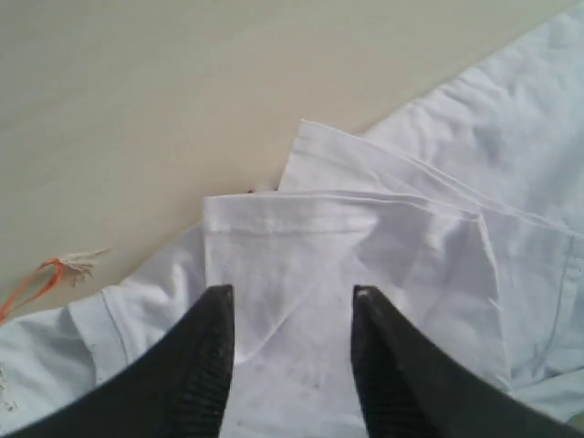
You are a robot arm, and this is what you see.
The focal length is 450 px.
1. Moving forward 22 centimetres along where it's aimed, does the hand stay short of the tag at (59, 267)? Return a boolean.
false
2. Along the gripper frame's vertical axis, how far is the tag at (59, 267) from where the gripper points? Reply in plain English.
In the tool frame, the vertical correction needed to align with the tag at (59, 267) is 6.4 centimetres down.
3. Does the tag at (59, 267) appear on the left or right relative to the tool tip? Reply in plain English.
To center on the tag at (59, 267), the arm must translate left.
